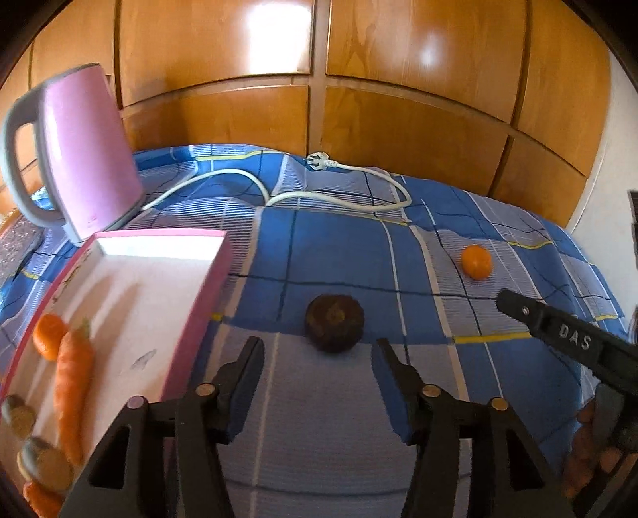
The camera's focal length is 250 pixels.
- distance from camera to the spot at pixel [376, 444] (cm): 11
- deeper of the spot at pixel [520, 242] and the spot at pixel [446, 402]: spot at pixel [520, 242]
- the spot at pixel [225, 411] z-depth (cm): 7
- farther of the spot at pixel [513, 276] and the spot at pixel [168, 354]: spot at pixel [513, 276]
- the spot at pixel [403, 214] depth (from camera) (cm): 29
